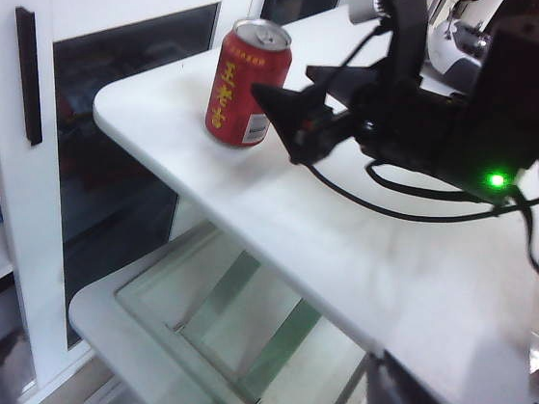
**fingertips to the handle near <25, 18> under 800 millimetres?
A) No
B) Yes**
B

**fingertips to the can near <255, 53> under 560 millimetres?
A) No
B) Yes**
B

